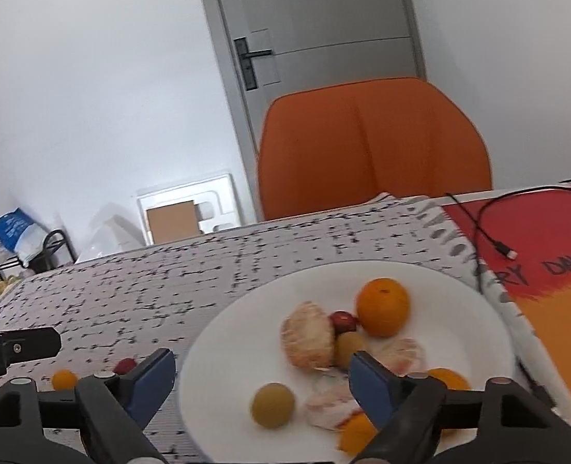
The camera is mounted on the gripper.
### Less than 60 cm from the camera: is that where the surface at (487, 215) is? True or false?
True

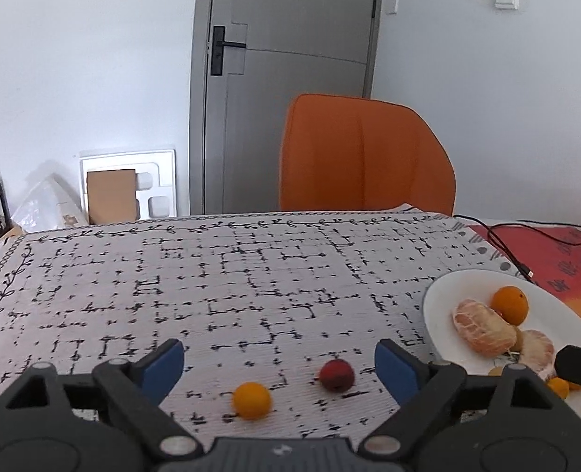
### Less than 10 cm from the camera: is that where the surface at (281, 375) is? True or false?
False

